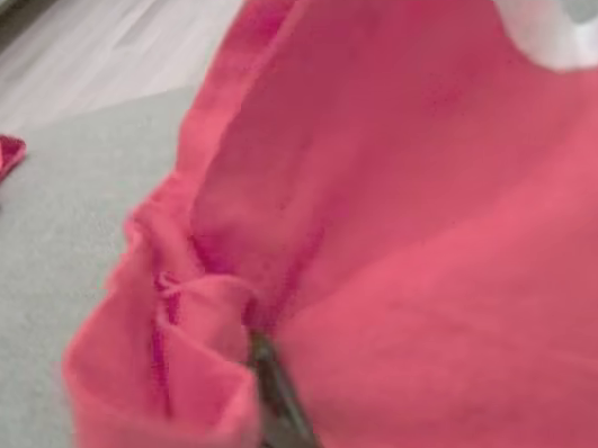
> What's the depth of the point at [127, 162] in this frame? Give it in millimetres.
Roughly 286 millimetres.
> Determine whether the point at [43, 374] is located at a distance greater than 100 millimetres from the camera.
Yep.
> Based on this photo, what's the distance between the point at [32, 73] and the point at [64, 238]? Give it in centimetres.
Roughly 184.0 centimetres.
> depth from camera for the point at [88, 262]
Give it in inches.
Roughly 8.8 inches.
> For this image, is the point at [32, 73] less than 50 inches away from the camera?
Nope.
